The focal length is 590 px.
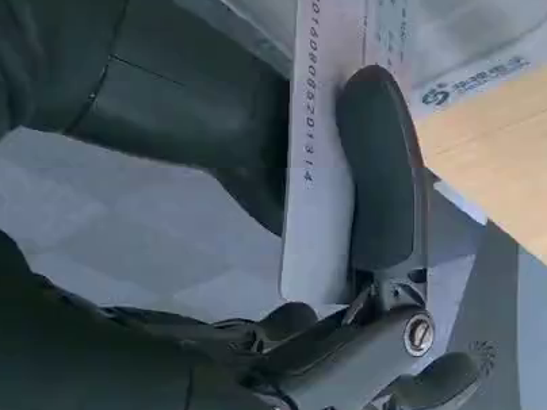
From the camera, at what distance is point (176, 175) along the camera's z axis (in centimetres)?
178.8

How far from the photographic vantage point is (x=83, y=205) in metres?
2.004

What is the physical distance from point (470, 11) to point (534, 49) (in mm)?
22

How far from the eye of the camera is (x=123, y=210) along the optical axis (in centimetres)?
200.8

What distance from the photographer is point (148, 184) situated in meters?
1.861

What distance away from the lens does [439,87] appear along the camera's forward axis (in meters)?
0.170

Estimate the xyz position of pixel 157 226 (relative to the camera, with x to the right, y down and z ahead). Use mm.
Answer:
(-377, 74, 2074)

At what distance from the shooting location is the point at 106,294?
2.623 meters

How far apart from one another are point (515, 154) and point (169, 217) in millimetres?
1827

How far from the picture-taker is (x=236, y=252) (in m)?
2.149

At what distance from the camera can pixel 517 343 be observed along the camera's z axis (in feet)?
3.759

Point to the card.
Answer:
(324, 49)

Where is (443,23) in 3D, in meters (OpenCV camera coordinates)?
(0.045, -0.048, 0.150)
